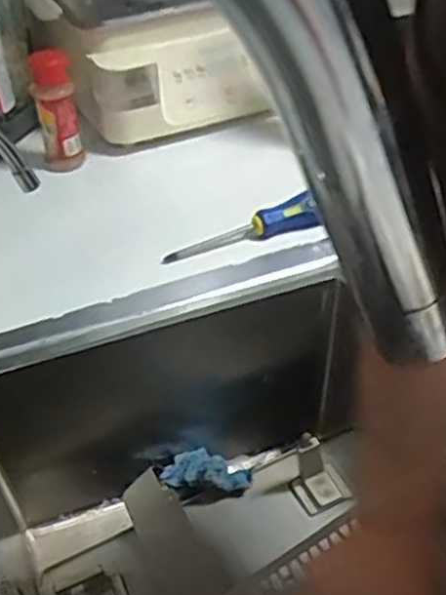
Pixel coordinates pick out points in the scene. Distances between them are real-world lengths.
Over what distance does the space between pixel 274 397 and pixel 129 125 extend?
373 mm

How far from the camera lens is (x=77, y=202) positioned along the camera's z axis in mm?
852

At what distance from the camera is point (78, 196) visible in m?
0.855

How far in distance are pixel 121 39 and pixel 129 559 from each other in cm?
59.3

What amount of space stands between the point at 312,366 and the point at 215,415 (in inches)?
4.74

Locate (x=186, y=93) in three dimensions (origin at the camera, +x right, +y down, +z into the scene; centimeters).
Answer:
(-4.6, -24.6, 91.0)

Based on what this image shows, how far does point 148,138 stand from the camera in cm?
90.0

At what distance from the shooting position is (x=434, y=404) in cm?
52.3

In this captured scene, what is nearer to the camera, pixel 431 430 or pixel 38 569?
pixel 431 430

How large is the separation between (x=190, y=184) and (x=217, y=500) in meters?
0.418

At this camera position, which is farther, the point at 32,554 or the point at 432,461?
the point at 32,554

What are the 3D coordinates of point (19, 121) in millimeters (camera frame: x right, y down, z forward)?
(-257, -218, 912)

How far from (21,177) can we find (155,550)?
0.410 meters

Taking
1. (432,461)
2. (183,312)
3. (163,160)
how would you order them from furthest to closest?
1. (163,160)
2. (183,312)
3. (432,461)

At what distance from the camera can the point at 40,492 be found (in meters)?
0.710

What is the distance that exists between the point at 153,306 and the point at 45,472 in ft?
0.700

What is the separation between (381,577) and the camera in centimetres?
43.9

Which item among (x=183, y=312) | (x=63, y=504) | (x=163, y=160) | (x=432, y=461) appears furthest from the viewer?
(x=163, y=160)

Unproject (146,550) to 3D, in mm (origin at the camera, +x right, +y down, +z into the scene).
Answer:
(-75, 250, 673)

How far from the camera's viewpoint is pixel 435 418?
0.523 meters

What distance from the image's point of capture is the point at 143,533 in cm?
67.3

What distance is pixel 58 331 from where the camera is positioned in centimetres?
63.5

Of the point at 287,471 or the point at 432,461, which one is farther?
the point at 287,471
